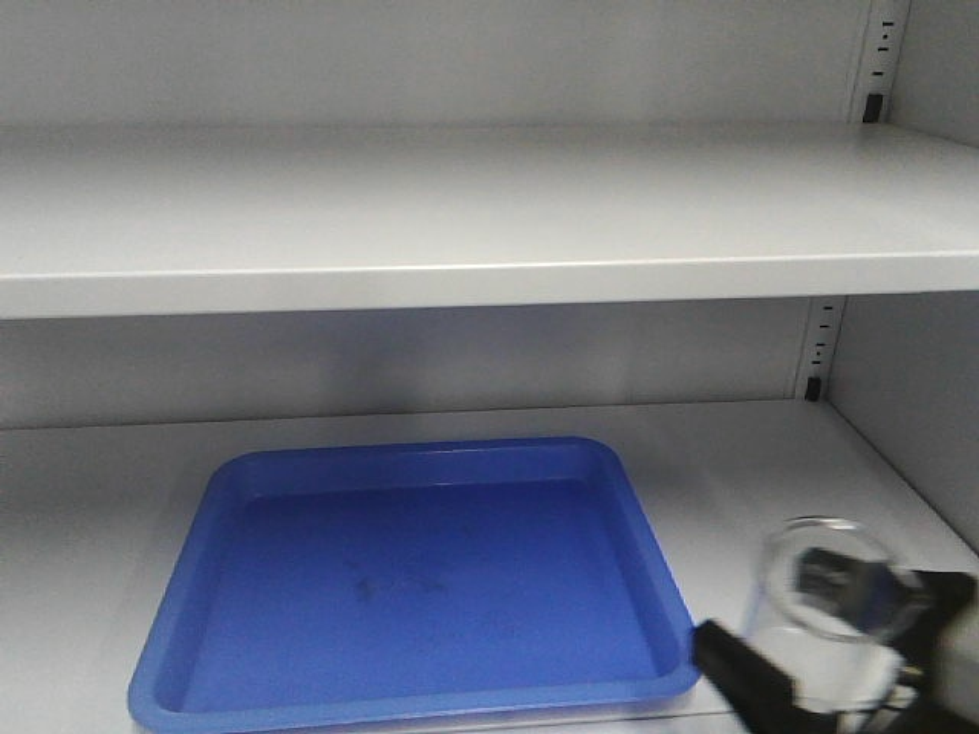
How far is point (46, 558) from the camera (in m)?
0.561
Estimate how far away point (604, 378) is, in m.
0.768
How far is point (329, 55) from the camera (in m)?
0.620
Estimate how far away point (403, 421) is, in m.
0.741
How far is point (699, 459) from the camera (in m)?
0.685
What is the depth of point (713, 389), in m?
0.783
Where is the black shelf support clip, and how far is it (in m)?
(875, 103), 0.658 m
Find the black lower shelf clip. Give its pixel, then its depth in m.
(814, 383), 0.779 m
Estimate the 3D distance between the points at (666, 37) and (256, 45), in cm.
34.1
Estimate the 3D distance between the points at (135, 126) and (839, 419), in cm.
70.0
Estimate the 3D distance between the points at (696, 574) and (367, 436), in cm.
32.5
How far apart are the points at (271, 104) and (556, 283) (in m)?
0.417
